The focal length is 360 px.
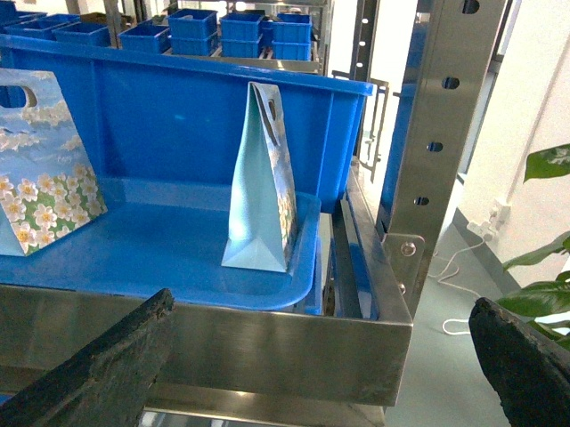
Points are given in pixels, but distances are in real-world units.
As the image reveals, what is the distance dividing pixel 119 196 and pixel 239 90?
0.201 m

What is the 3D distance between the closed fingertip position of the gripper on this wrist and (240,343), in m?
0.149

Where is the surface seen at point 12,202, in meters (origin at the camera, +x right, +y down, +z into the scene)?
(-0.233, -0.017, 0.293)

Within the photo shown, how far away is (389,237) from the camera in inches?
12.89

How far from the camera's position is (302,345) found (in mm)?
228

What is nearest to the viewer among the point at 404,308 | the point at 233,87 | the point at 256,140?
the point at 404,308

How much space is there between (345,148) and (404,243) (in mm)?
165

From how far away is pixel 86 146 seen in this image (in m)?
0.450

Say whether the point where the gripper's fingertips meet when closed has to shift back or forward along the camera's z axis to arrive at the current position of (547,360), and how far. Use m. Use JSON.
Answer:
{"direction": "back", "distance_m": 0.026}

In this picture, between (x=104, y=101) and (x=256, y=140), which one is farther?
(x=104, y=101)

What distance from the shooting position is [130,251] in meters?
0.335

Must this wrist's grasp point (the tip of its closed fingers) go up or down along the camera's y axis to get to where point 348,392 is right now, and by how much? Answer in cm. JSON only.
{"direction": "down", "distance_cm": 9.0}

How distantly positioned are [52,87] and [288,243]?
0.281 meters

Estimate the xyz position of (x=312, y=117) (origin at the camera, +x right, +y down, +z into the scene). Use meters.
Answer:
(0.021, -0.125, 0.424)

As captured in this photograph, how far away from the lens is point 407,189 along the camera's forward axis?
0.305 metres

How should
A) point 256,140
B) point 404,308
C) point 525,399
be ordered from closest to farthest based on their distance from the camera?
point 525,399
point 404,308
point 256,140

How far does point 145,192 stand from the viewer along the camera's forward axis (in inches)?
17.79

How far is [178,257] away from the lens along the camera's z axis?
333mm

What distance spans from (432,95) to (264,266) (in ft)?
0.631

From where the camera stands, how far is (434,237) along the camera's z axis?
12.82 inches

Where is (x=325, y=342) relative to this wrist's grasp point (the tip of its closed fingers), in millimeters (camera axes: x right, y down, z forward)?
(11, 52, 124)

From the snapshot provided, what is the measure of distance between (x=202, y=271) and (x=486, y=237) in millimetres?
1658

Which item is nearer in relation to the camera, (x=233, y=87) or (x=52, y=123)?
(x=52, y=123)

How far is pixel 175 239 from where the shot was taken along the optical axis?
0.364 metres

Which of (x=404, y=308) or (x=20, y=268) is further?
(x=20, y=268)

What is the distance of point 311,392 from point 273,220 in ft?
0.442

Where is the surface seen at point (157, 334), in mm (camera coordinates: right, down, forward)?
(-35, 29, 91)
